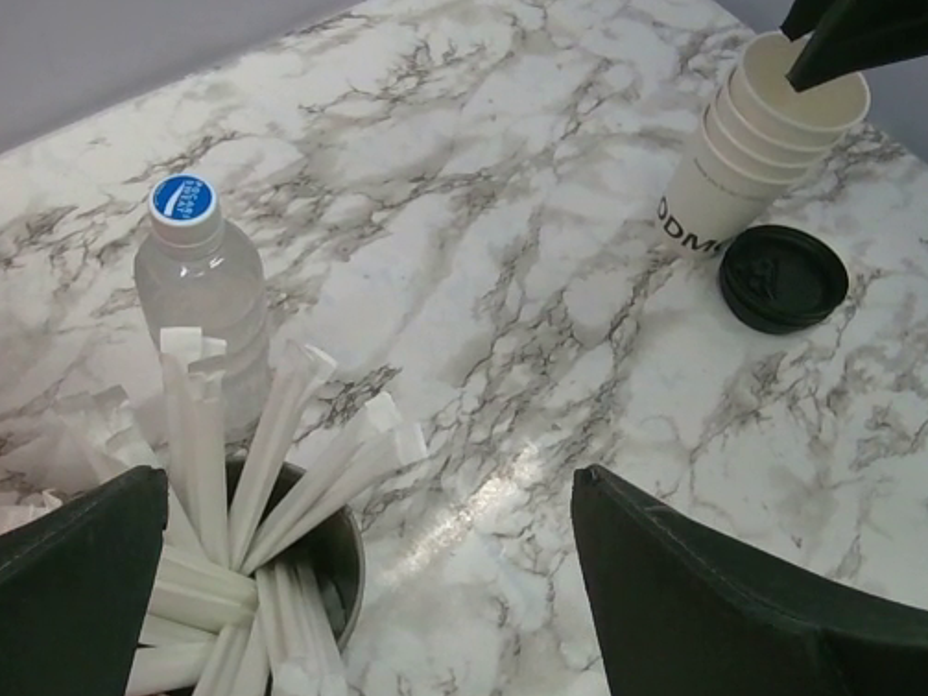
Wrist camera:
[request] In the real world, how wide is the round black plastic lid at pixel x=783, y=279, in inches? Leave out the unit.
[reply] 3.6
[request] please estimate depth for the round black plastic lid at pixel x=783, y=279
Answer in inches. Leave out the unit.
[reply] 22.6
